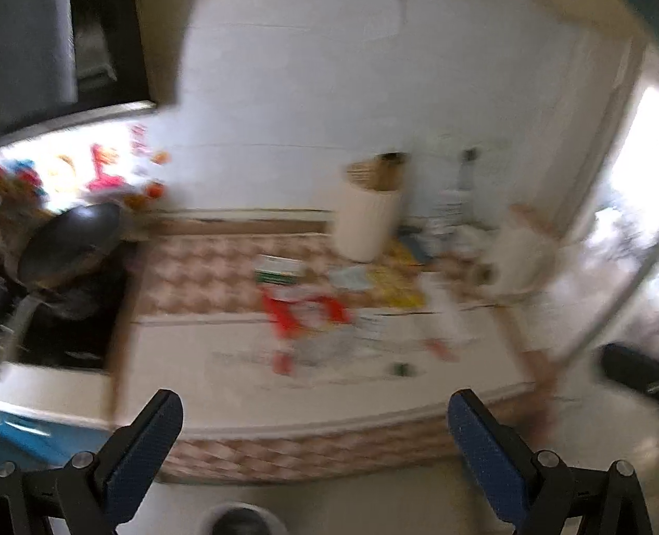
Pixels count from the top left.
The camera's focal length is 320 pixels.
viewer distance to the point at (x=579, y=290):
66.9 cm
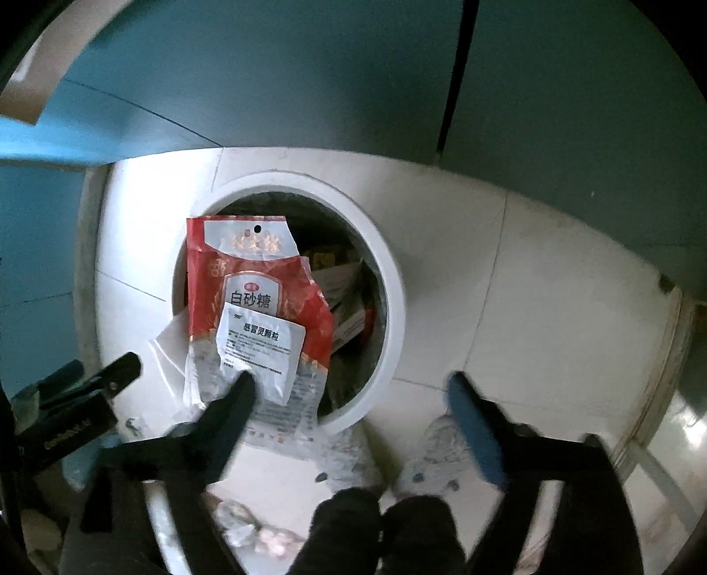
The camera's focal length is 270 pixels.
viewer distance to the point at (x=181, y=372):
22.3 cm
